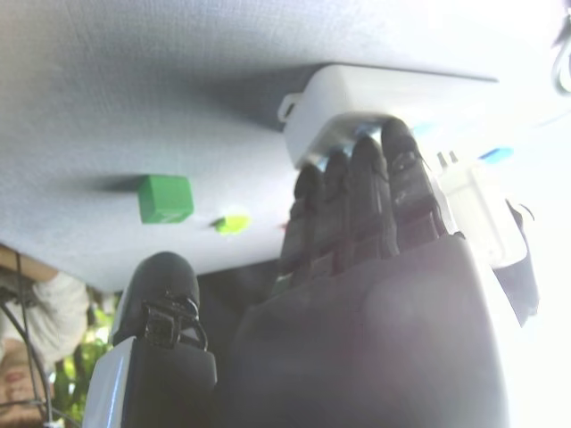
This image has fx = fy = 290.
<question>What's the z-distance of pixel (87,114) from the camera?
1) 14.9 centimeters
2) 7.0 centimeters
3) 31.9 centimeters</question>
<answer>1</answer>
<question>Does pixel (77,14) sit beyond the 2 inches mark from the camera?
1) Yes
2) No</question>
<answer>1</answer>
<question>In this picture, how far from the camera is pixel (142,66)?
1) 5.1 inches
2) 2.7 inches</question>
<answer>1</answer>
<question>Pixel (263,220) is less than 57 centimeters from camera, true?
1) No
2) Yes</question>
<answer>2</answer>
